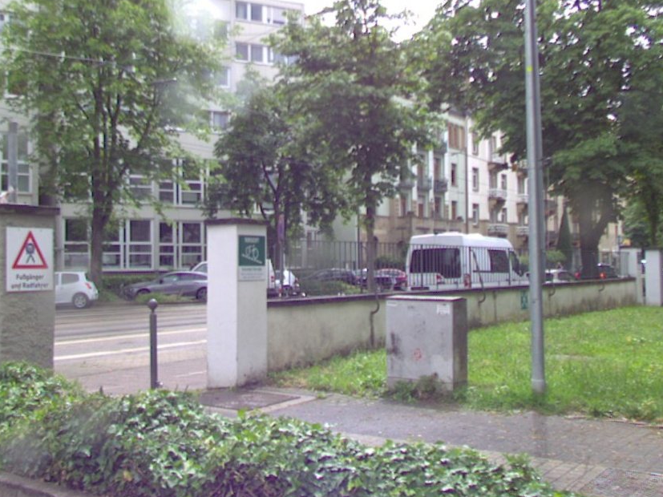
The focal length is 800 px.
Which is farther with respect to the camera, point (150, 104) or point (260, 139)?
point (260, 139)

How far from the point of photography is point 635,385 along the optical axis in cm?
771

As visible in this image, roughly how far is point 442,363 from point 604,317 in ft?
39.1

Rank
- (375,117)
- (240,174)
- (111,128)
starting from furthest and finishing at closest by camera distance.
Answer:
(240,174)
(111,128)
(375,117)

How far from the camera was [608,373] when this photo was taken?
879cm

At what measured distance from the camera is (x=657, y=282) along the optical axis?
26.8 meters

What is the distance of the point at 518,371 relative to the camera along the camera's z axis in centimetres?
898

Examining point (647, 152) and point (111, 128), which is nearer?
point (647, 152)

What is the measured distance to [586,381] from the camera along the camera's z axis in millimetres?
8097

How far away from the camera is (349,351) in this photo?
35.7 ft

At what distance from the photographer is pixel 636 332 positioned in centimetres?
1468

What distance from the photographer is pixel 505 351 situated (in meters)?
11.3

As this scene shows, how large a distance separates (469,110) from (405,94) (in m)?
16.2

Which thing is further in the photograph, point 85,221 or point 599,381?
point 85,221

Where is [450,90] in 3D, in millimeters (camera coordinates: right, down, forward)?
(4544, -5971, 31460)

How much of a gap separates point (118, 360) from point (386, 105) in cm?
938

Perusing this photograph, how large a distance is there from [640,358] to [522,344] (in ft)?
6.83

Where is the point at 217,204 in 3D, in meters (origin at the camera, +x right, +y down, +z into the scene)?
(-6.11, -2.30, 42.14)

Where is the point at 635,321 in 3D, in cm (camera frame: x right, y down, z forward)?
(632, 147, 1737)

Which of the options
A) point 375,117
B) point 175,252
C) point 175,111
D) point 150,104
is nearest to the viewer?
point 375,117

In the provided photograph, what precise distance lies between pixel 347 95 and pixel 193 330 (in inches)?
280

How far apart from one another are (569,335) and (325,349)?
199 inches

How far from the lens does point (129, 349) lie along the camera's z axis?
1597 centimetres
